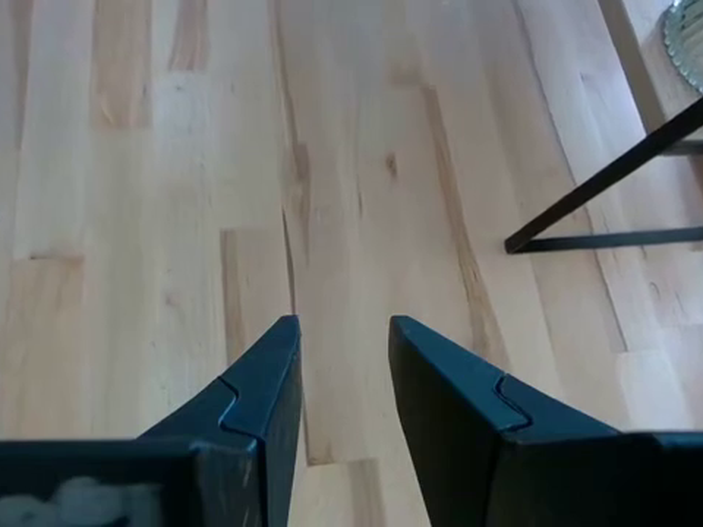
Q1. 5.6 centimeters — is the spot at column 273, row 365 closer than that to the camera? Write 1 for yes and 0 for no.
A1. 0

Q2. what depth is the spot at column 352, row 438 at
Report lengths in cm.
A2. 29.1 centimeters

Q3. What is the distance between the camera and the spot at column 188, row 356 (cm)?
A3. 28.5 centimeters

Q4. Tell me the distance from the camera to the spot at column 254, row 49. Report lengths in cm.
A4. 36.2 centimeters

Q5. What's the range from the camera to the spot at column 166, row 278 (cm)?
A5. 29.6 centimeters

